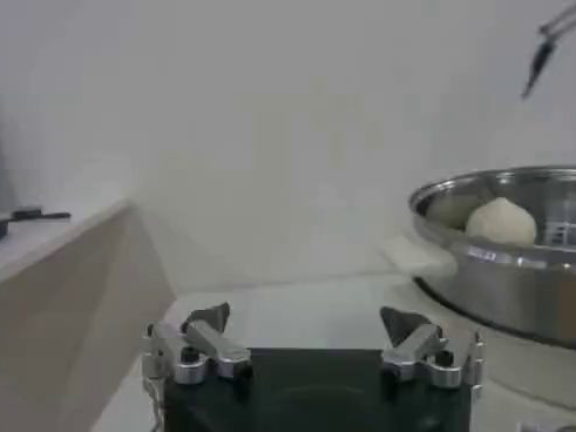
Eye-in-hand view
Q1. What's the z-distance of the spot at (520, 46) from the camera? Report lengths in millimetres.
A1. 619 mm

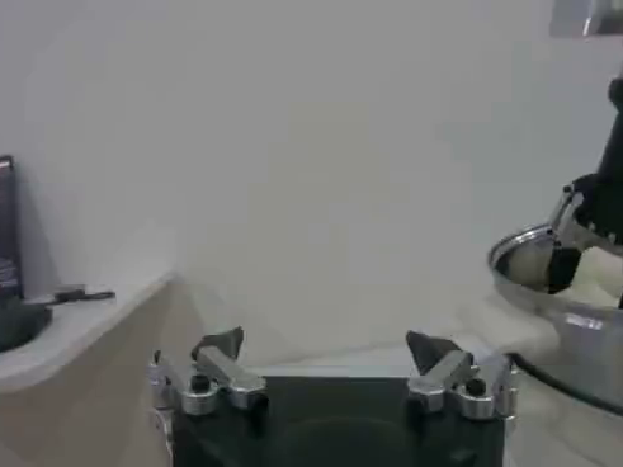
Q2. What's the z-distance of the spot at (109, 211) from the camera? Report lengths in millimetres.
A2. 731 mm

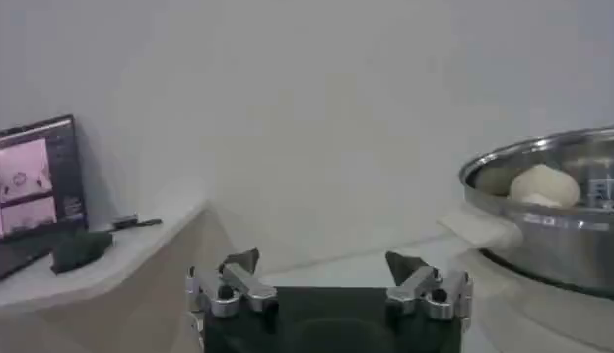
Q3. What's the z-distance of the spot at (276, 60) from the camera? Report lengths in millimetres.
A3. 655 mm

